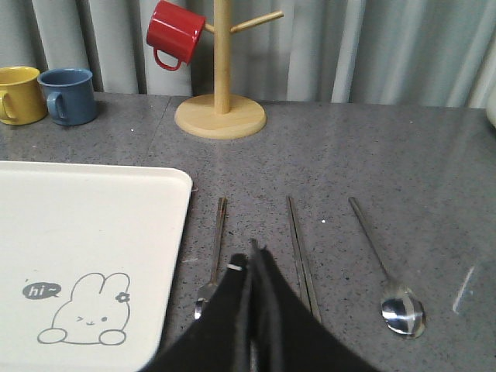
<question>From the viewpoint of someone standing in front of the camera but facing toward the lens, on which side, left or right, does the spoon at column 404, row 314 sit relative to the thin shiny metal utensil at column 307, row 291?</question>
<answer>left</answer>
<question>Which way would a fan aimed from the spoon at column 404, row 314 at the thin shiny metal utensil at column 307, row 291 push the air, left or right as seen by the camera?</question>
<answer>left</answer>
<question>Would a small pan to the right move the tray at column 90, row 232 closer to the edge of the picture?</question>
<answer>yes</answer>
